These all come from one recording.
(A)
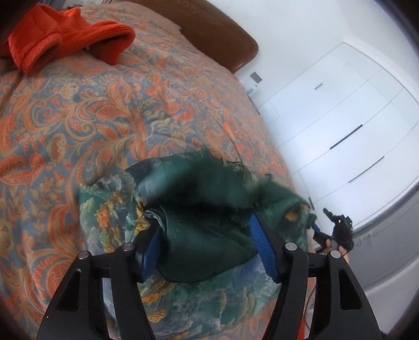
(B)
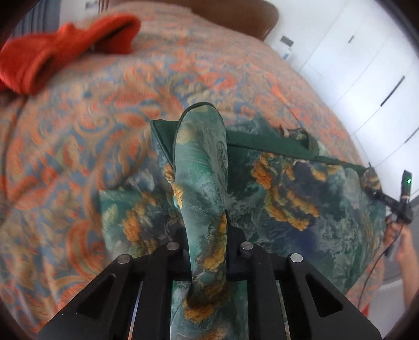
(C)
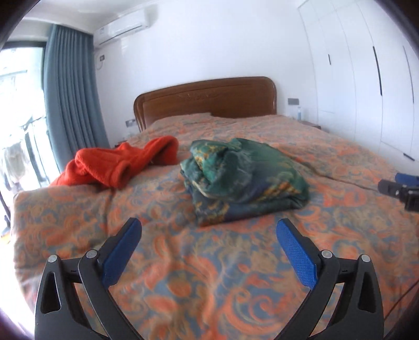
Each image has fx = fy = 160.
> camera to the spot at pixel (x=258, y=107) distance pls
~1.74 m
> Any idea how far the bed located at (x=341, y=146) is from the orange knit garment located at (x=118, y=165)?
~0.93 m
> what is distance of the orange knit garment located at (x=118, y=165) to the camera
~0.51 m
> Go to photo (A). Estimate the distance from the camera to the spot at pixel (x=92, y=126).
~0.24 m
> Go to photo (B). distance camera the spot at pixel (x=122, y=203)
~0.17 m
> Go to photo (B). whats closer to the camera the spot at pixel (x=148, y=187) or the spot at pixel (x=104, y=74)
the spot at pixel (x=148, y=187)
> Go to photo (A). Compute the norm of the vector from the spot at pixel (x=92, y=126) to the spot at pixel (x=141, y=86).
~0.22 m
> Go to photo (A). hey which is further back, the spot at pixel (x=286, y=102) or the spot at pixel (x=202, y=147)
the spot at pixel (x=286, y=102)
